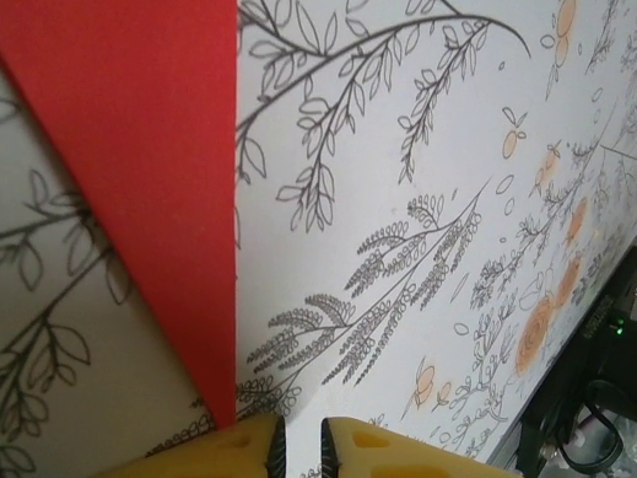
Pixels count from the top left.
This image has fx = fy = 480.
1. Which one is deeper in the image, pixel (405, 96) or pixel (511, 231)?
That's pixel (511, 231).
2. How do pixel (47, 431) and pixel (304, 186) compare, which is closer to the camera?
Pixel (47, 431) is the nearer one.
3. Tell me the distance from the viewpoint to pixel (292, 28). Give it in cm.
It's roughly 7.1 cm from the lens.
4. Which is at a greater distance from the camera, pixel (281, 283) or pixel (60, 424)?
Farther: pixel (281, 283)
5. For the log: distance between pixel (60, 424) and pixel (511, 231) in cm?
Roughly 14.7 cm in a straight line.
